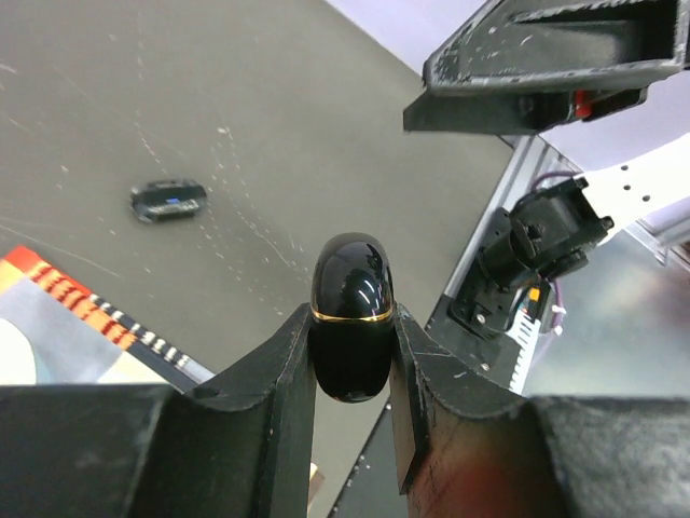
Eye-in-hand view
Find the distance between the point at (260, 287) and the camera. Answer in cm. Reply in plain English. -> About 40.9 centimeters from the camera.
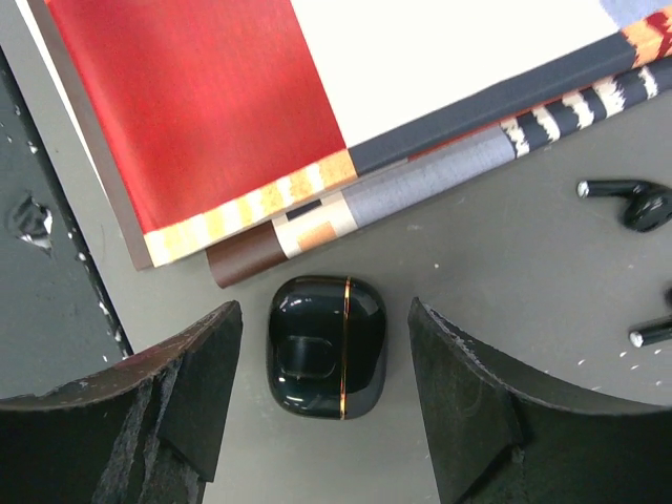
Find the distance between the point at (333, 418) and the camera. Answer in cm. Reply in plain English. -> About 15.0 centimeters from the camera.
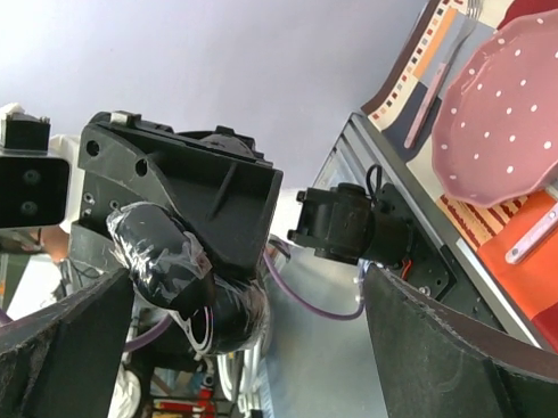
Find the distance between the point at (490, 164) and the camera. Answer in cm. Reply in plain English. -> About 46.6 centimeters from the camera.
